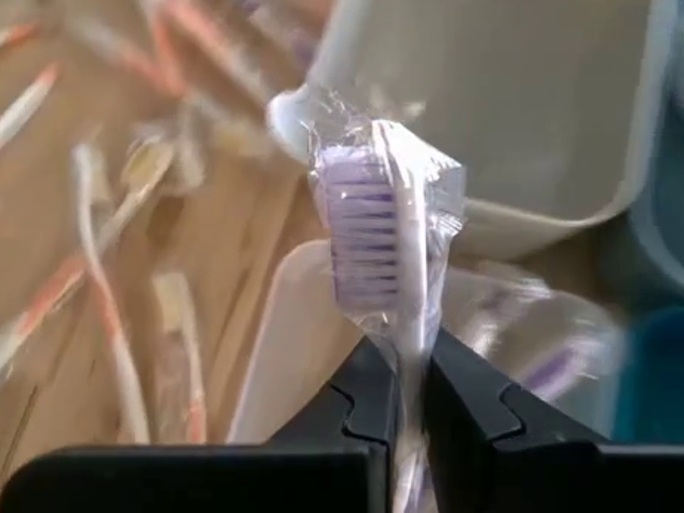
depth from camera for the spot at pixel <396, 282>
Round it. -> 8 centimetres
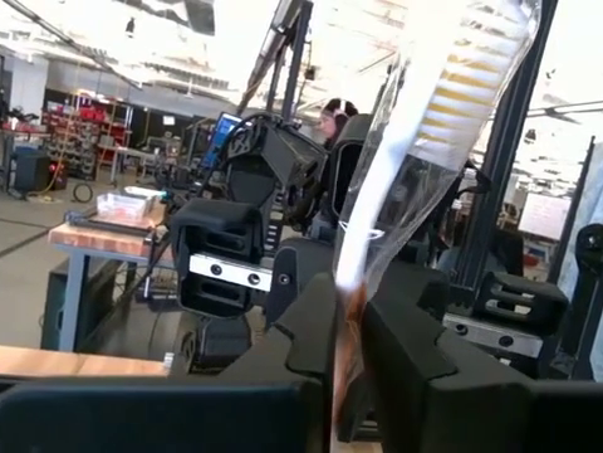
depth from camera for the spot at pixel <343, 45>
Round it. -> 460 centimetres
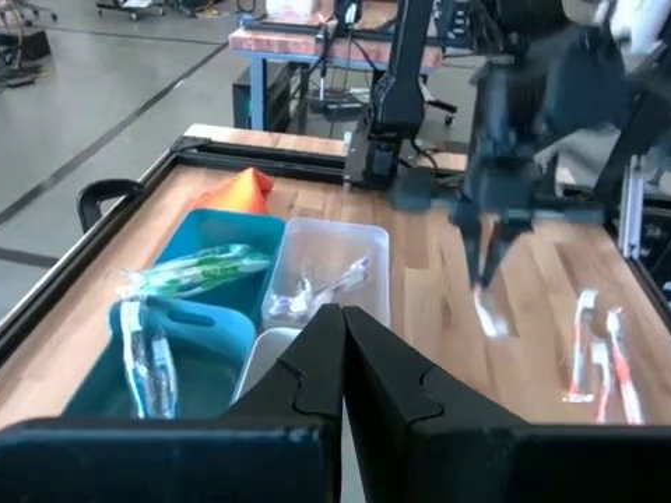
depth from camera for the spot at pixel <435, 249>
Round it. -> 66 centimetres
